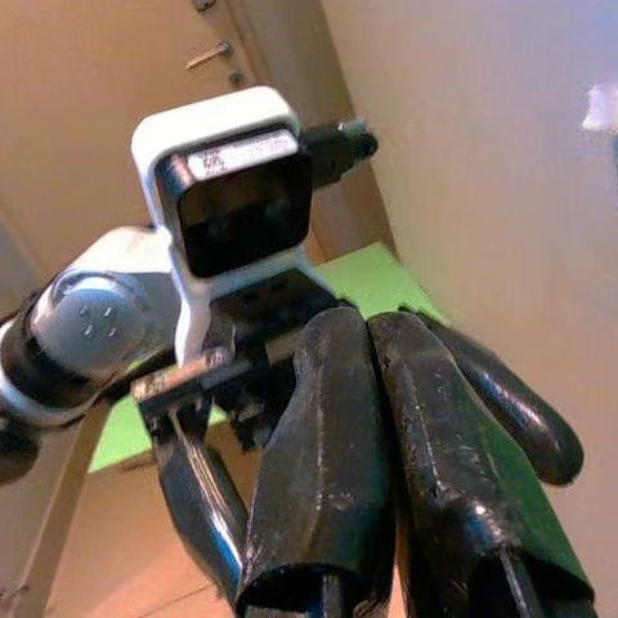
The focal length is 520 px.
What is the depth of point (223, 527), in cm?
11.8
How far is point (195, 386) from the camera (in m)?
0.16
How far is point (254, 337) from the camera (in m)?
0.16
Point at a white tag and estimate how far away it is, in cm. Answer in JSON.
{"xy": [254, 151], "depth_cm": 14.5}
